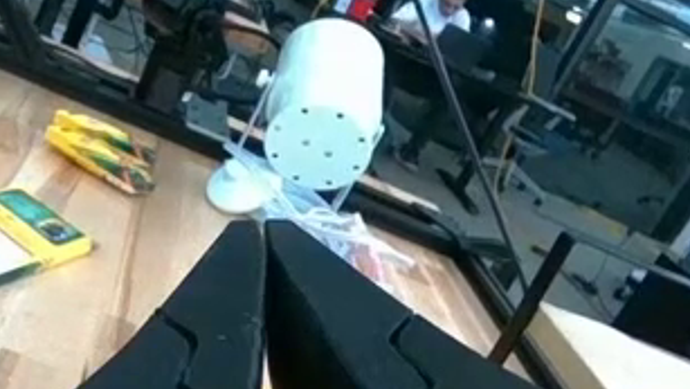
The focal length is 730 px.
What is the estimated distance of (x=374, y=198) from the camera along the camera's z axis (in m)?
0.829

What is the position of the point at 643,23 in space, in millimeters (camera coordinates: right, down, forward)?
(1655, -976, 4408)

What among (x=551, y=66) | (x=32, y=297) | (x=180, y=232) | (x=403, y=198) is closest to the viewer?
(x=32, y=297)

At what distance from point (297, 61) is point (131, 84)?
21.3 centimetres

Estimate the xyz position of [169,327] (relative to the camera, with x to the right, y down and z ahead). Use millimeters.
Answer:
(-17, 13, 71)

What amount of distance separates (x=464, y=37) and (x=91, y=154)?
3.914 m

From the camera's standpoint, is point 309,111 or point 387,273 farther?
point 387,273

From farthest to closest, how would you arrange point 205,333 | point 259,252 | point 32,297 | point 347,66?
point 347,66 → point 32,297 → point 259,252 → point 205,333

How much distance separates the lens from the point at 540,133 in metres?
4.531

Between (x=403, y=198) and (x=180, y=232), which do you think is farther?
(x=403, y=198)

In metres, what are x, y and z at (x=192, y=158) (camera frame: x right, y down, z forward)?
(-0.155, -0.036, 0.724)

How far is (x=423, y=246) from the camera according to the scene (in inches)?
32.58

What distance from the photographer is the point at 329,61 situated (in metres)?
0.650

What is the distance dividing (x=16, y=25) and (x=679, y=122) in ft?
14.828

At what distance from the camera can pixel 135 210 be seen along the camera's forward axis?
22.02 inches

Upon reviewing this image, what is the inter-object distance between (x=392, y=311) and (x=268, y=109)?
1.887 ft

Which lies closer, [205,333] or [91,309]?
[205,333]

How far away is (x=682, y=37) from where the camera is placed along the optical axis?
14.616 ft

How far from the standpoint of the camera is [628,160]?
182.90 inches

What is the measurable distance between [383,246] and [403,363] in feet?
2.219

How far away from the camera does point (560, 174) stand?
462.9 cm

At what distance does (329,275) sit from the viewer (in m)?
0.087

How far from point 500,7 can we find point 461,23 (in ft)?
0.740
